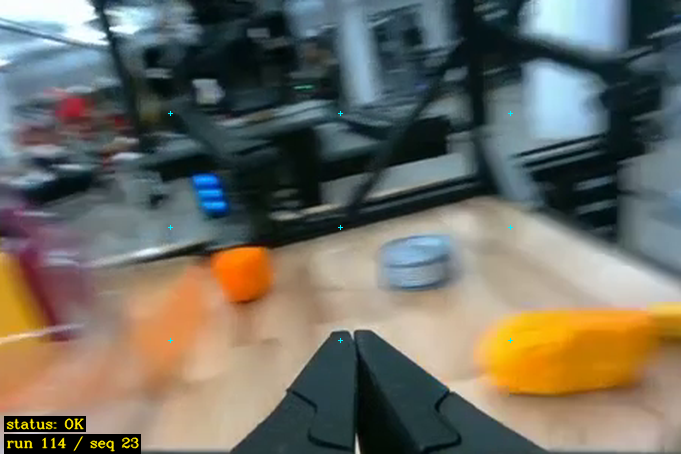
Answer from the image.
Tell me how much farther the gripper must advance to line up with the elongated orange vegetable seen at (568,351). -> 18.1 centimeters
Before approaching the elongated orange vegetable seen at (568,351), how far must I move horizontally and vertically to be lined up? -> Right: 15.8 centimeters / down: 10.6 centimeters
